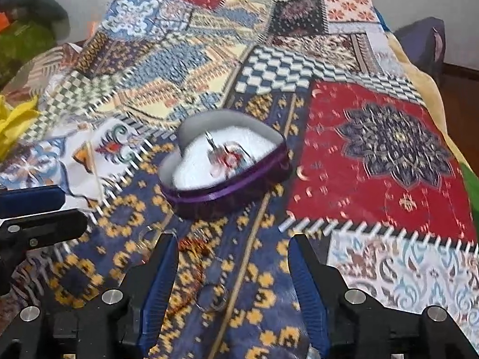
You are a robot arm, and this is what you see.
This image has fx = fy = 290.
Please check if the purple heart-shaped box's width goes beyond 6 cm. Yes
